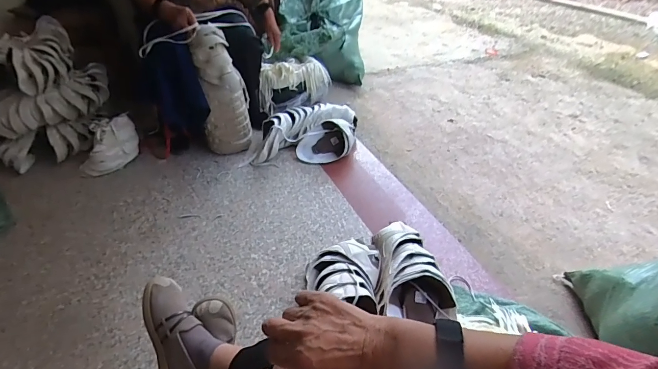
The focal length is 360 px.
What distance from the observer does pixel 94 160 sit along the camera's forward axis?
1.341 meters

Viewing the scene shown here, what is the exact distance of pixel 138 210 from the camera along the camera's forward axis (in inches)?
48.13

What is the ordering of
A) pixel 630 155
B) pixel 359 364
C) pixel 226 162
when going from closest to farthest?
pixel 359 364 < pixel 226 162 < pixel 630 155

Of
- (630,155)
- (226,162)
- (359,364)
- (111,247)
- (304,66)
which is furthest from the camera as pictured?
(630,155)

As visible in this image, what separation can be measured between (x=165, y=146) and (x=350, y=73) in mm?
1089

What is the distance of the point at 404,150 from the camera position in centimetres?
156.8

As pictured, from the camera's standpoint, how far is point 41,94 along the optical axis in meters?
1.350

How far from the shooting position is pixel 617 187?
163.5cm

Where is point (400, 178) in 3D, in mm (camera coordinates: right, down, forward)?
(274, -22, 1375)

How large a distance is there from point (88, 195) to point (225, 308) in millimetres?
879

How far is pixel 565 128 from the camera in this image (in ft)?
6.773

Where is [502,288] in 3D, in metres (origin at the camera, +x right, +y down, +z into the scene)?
(0.484, 0.289, 0.997)

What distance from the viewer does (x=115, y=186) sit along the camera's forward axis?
1.328 m

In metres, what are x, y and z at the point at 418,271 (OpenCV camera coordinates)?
(0.217, 0.211, 0.868)

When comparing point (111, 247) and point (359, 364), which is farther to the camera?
point (111, 247)

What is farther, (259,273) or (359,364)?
(259,273)

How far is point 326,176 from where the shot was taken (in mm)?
1354

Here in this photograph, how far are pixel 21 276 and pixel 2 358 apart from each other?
9.68 inches

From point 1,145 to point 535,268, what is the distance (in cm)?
195.4

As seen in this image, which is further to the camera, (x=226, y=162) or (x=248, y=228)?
(x=226, y=162)

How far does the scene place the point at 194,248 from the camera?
109.4 cm

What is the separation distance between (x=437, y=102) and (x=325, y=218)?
128.4cm

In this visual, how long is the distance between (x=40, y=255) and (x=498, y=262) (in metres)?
1.371
